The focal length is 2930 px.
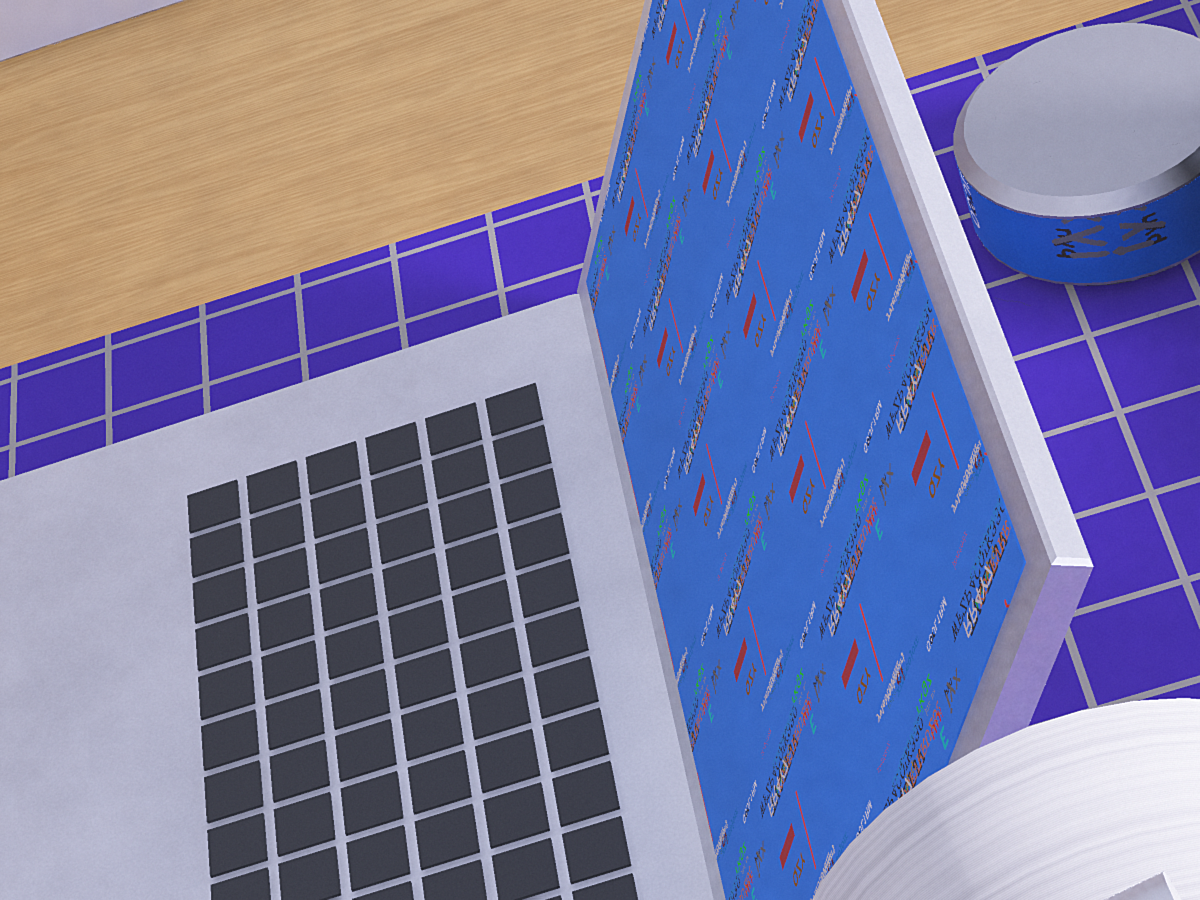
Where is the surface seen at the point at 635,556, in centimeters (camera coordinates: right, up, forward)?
(1.0, -3.0, 81.2)

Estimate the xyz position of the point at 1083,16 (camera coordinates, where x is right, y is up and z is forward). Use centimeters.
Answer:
(36.8, 33.0, 223.2)

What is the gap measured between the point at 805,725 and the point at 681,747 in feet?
0.352

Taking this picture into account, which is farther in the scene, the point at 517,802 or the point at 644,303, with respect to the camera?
the point at 644,303

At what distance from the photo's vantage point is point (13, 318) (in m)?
2.357

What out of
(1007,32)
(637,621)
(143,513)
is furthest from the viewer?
(1007,32)

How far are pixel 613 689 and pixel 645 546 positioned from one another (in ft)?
0.148

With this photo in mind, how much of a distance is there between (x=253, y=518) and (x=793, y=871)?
0.872 ft

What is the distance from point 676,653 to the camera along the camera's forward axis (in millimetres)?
765

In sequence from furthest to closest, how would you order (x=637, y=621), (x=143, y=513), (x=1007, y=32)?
(x=1007, y=32) → (x=143, y=513) → (x=637, y=621)

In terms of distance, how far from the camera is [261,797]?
2.585 ft

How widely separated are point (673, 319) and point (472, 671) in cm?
11.1

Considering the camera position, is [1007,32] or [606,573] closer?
[606,573]

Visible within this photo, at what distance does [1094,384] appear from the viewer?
824 millimetres

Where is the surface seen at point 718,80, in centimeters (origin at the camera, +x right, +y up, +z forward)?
(3.0, 9.5, 75.0)

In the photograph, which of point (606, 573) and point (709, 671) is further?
point (606, 573)

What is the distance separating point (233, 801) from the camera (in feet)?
2.591

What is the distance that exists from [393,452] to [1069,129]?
21.9 centimetres

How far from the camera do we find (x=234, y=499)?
34.47 inches

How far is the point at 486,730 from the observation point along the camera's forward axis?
2.563ft

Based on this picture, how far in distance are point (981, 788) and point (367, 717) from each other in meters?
0.388

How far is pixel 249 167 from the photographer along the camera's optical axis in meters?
2.409

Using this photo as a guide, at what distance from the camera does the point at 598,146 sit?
7.524ft
